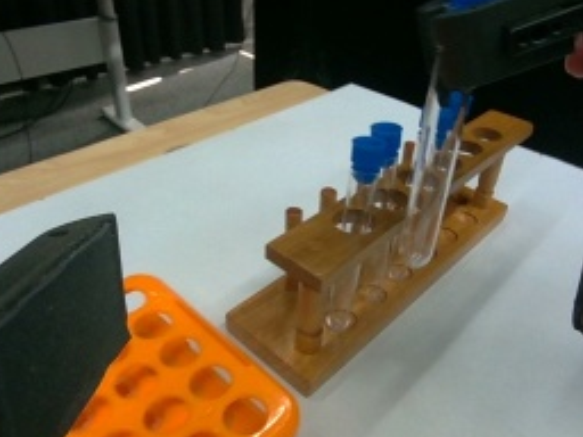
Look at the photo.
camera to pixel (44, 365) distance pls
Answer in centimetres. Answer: 6.9 centimeters
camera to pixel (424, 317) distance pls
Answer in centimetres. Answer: 31.4 centimeters
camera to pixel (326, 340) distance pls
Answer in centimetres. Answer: 27.7 centimeters
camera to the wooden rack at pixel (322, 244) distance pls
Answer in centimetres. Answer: 23.3 centimeters
